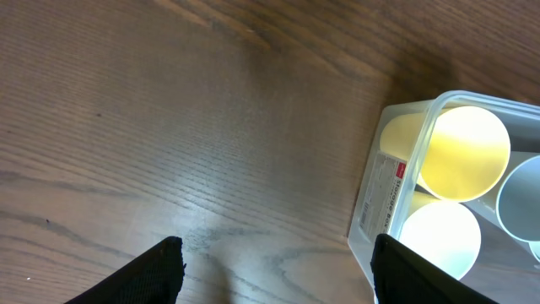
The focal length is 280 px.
What advance is still needed to bring the fingertips level with the yellow cup at pixel (467, 155)?
Answer: 5.5 inches in the pointing direction.
What advance is still needed to bring the fingertips level with the container at pixel (391, 173)?
Answer: 5.2 inches in the pointing direction.
Is the container at pixel (391, 173) leftwards compared to the claw? Write 1 for yes and 0 for no.
Answer: 0
left or right for the yellow cup at pixel (467, 155)
Answer: right
